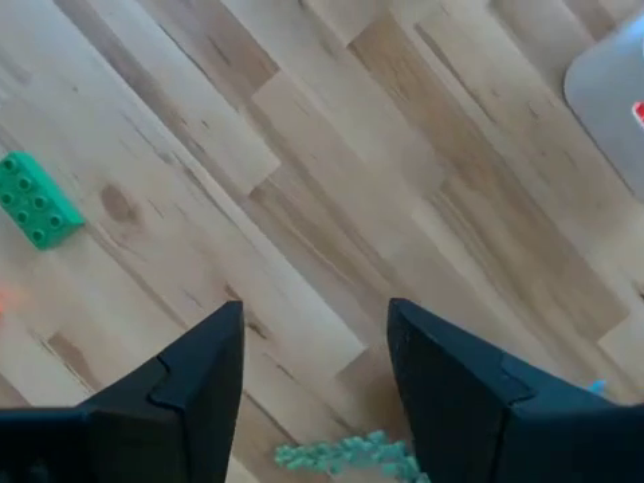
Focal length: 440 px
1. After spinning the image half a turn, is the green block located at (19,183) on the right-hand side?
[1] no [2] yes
[2]
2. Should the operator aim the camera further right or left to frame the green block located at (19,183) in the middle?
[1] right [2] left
[2]
